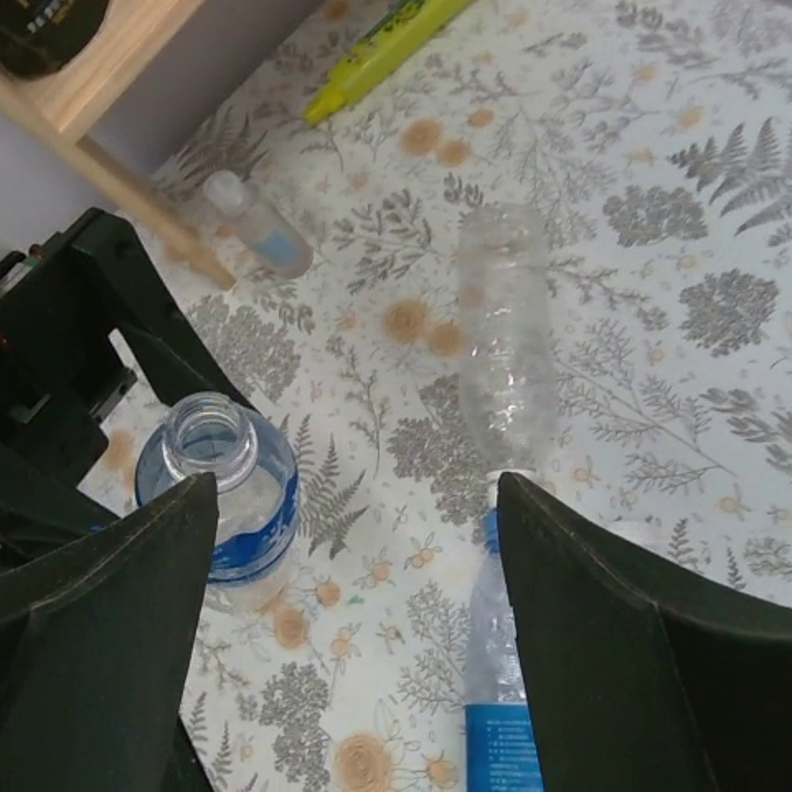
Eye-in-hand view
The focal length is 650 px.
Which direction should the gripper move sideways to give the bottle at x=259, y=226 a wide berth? right
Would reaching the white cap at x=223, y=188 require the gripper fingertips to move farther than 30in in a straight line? no
